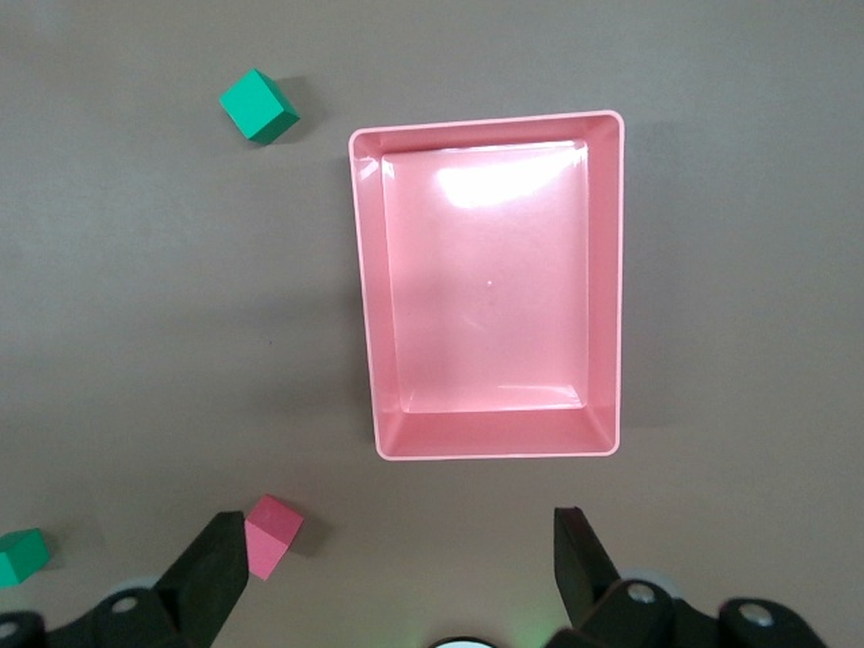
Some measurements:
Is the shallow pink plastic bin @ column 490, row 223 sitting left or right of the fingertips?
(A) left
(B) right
(B)
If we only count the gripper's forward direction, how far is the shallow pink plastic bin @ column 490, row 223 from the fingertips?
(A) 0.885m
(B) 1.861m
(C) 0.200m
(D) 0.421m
(D)
